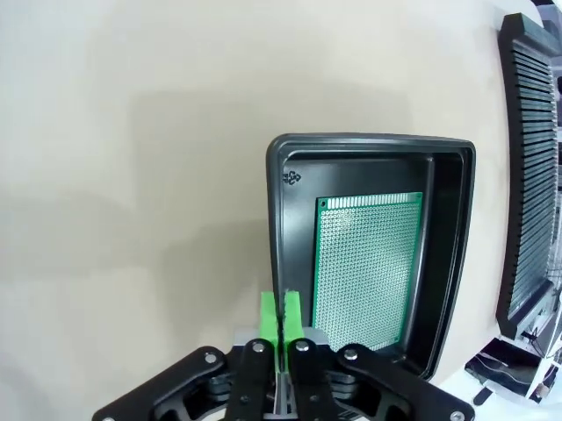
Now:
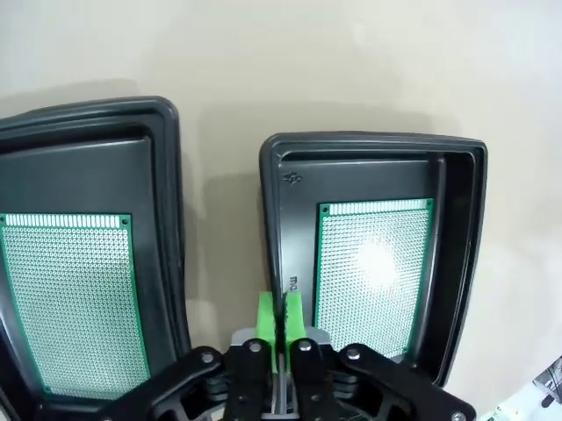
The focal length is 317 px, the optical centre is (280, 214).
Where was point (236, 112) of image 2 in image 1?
out of view
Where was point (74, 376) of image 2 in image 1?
out of view
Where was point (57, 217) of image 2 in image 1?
out of view
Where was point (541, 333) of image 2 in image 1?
hidden
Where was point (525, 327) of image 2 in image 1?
hidden
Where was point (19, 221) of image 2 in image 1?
out of view
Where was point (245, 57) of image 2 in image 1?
out of view
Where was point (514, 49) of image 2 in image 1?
[103, 28]
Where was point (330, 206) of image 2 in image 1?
moved
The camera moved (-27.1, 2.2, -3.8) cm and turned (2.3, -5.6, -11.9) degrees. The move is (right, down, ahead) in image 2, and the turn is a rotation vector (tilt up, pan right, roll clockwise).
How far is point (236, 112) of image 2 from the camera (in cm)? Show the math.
In image 1: out of view, so can't triangulate
Estimated depth ≈ 14.7 cm
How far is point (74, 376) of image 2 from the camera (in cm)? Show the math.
In image 1: out of view, so can't triangulate
Estimated depth ≈ 14.8 cm
